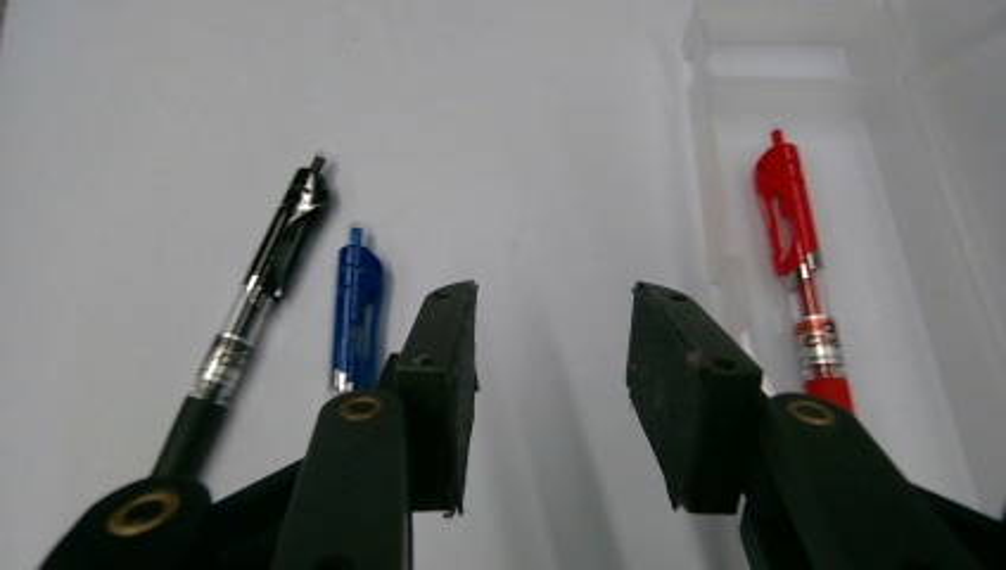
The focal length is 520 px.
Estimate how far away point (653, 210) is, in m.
0.189
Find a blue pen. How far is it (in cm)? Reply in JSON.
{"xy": [361, 271], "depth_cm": 17.2}
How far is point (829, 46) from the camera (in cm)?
21.8
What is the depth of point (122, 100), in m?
0.221
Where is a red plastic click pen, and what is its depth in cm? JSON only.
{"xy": [781, 186], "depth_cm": 18.1}
